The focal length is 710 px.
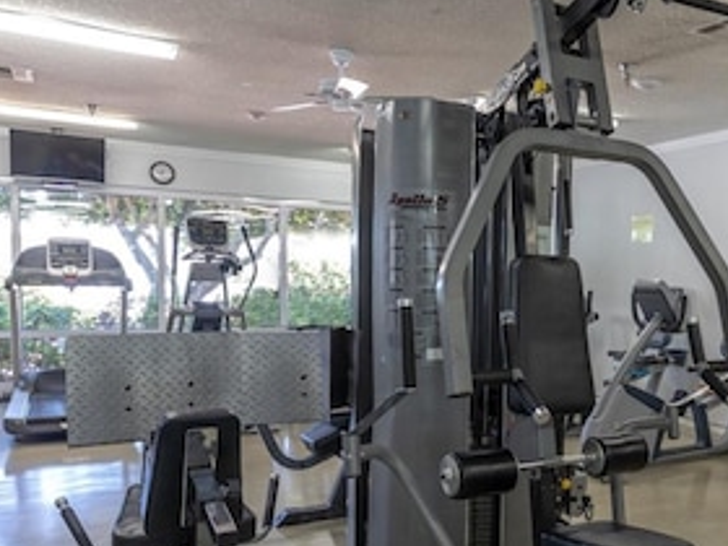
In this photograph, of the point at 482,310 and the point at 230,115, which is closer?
the point at 482,310

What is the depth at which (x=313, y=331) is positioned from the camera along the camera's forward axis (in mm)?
2626

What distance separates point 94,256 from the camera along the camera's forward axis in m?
7.23

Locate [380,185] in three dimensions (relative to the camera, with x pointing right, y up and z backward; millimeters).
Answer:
(96, 342, -2961)

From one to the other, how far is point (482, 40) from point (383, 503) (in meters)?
2.54

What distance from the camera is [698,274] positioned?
6100 mm

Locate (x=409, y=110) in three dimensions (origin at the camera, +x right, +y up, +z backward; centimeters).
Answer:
(21, 63, -290)

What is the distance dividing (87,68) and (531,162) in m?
3.68

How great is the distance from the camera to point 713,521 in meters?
3.66

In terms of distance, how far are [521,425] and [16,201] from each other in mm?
6893

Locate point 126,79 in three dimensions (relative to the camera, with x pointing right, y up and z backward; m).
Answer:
(-1.54, 1.31, -5.52)

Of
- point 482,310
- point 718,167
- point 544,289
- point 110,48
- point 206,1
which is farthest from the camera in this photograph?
point 718,167

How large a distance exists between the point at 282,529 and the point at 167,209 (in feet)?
17.3

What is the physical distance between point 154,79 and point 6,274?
145 inches

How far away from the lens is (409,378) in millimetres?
1982

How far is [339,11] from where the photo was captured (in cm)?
375

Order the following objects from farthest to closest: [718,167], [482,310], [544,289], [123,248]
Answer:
[123,248] → [718,167] → [482,310] → [544,289]

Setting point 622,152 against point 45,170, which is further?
point 45,170

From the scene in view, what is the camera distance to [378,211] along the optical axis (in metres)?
2.99

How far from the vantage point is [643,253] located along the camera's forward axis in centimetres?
676

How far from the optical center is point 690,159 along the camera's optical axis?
20.4 feet

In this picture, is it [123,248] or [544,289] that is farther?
[123,248]

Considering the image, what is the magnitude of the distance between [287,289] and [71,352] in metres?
6.57
